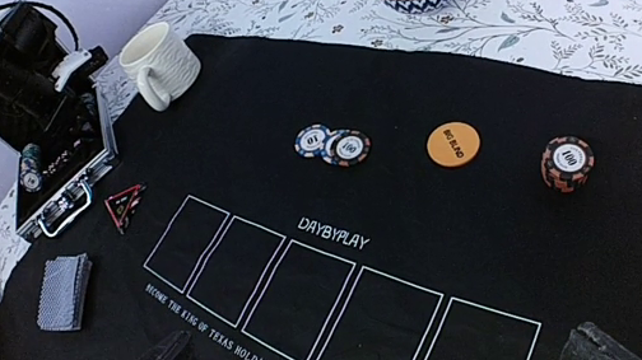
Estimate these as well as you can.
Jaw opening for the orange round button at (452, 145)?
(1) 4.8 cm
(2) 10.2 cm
1
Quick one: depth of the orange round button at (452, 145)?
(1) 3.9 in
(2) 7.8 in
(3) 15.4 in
3
